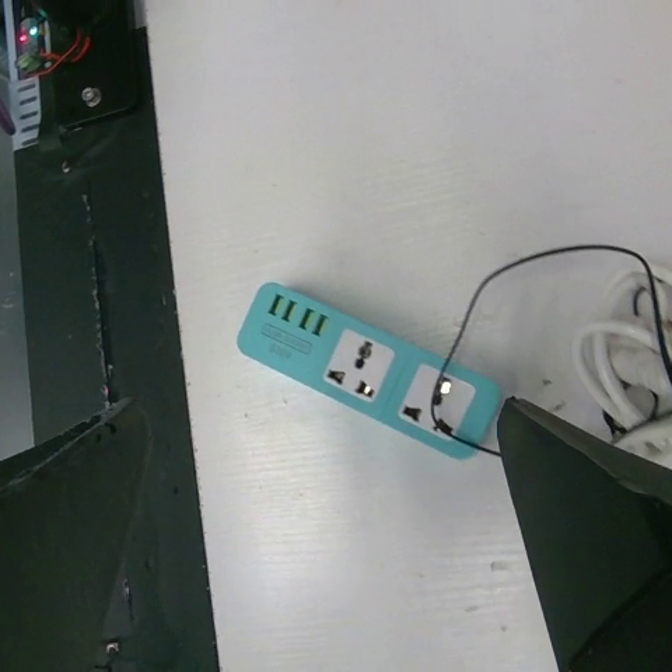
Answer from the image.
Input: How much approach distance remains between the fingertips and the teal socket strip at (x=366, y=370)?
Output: 5.1 in
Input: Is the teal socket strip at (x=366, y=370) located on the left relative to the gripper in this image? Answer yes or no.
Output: no
